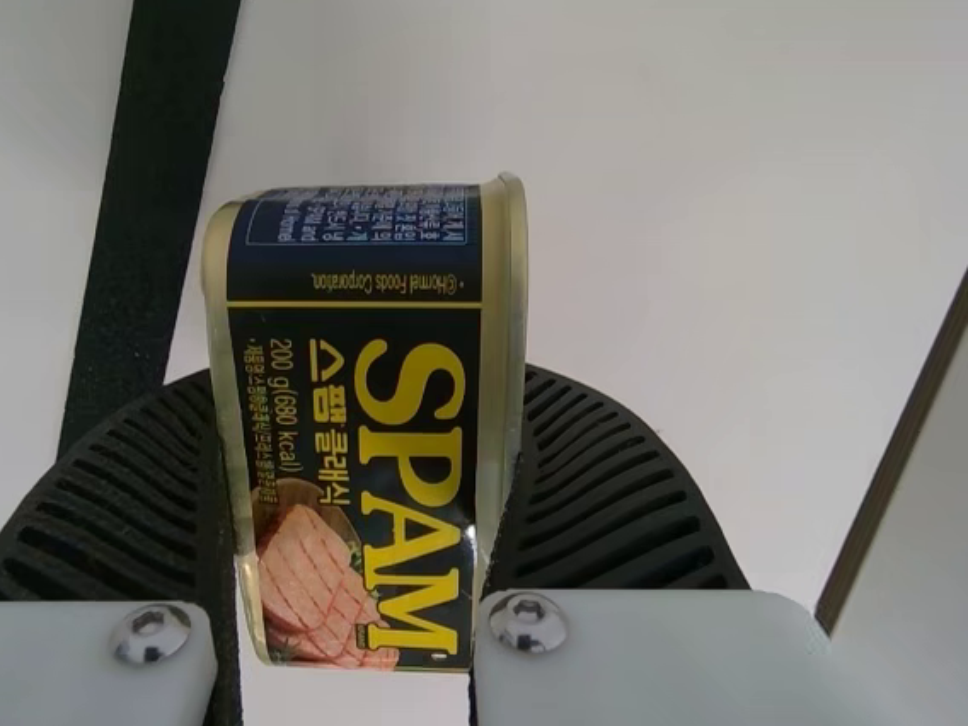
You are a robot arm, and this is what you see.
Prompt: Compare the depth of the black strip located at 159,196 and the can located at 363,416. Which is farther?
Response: The black strip.

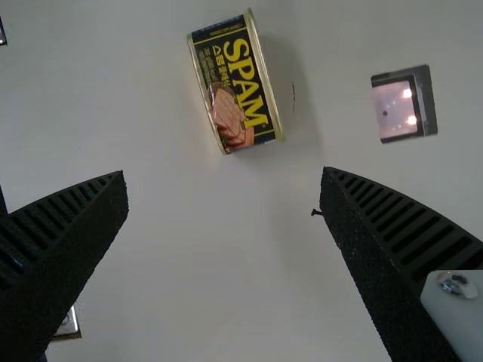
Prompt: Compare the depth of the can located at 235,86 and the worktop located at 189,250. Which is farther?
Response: The worktop.

